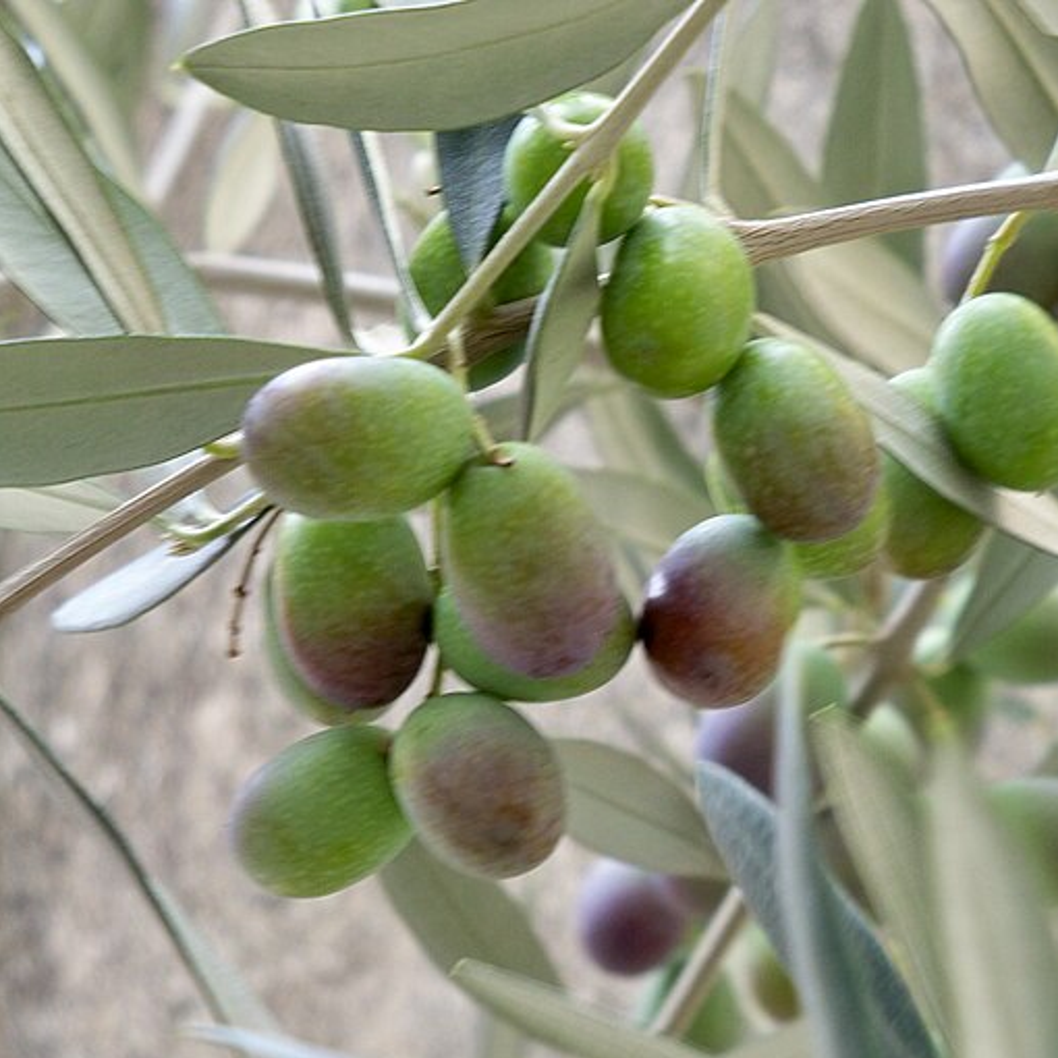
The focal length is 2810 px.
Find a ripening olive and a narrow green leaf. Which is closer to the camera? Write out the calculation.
Ripening olive: at (357, 436), depth: about 23.6 cm
Narrow green leaf: at (181, 936), depth: about 29.8 cm
Depths: 23.6 < 29.8
Closer: ripening olive
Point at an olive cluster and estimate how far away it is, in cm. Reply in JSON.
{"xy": [550, 536], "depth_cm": 24.4}
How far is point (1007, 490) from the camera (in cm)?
27.6
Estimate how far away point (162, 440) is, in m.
0.261
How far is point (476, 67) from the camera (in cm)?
25.6
